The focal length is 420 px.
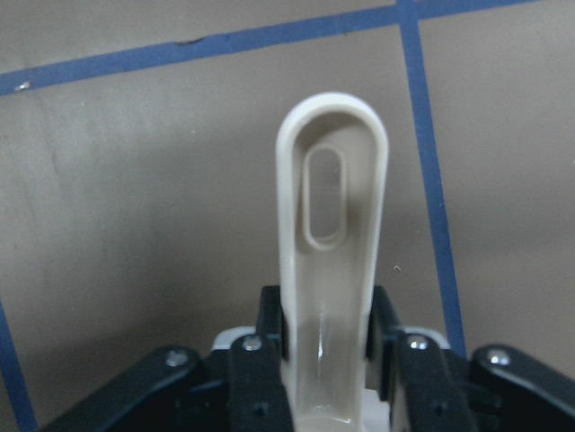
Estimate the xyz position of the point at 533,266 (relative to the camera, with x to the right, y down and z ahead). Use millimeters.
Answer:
(133, 29, 229)

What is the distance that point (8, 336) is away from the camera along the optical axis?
212 mm

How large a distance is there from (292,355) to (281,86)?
13.3cm

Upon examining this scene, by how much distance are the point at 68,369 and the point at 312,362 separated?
0.451ft

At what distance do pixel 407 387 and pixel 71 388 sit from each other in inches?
7.73

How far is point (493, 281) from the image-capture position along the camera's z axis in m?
0.228

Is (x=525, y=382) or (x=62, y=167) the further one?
(x=62, y=167)

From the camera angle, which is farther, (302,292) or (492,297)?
(492,297)

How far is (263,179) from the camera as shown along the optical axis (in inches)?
8.46

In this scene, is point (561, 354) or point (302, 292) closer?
point (302, 292)

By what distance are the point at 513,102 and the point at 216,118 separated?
157 millimetres

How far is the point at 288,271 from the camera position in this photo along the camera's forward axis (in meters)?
0.135

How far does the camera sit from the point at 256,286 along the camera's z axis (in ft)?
0.718

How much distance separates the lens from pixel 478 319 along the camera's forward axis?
229mm

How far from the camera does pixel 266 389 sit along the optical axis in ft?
0.290

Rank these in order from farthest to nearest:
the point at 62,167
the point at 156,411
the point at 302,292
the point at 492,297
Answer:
the point at 492,297 > the point at 62,167 > the point at 302,292 > the point at 156,411

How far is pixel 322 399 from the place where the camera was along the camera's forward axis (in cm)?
16.6

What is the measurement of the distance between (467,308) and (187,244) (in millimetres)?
155

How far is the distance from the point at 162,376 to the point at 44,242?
15.1 centimetres

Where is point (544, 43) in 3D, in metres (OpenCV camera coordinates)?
(0.134, -0.091, 0.220)

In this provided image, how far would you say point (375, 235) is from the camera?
134 millimetres

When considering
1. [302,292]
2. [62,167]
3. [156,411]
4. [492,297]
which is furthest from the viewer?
[492,297]

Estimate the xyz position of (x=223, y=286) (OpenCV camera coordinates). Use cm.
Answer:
(-3.6, 3.8, 21.8)
